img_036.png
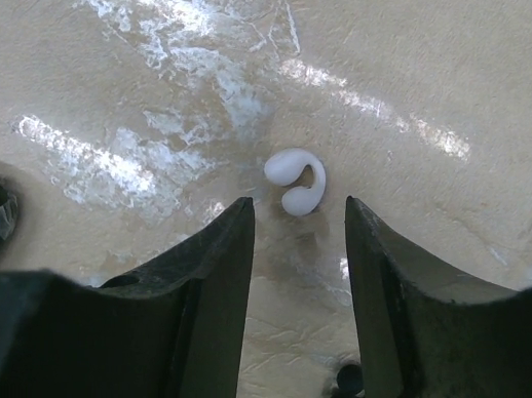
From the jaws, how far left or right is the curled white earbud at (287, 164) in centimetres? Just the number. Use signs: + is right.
-0.5
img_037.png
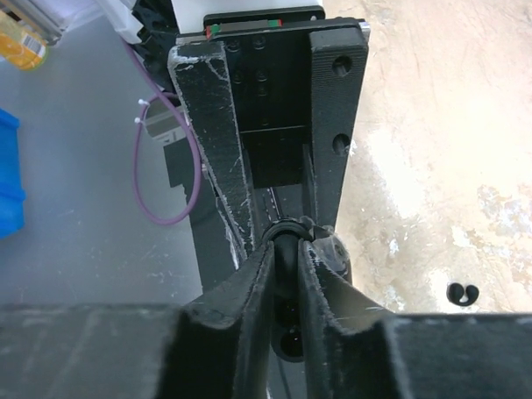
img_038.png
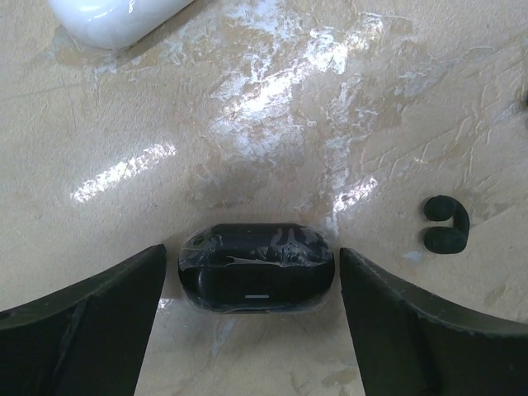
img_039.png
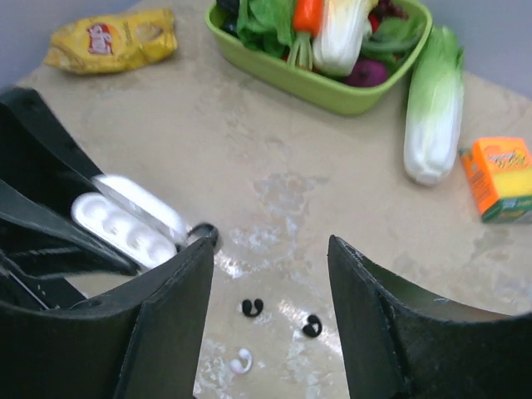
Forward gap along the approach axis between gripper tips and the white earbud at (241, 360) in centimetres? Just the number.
2.3
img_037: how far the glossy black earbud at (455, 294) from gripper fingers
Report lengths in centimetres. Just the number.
26.1
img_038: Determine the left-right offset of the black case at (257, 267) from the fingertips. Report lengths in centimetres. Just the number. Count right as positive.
+0.3
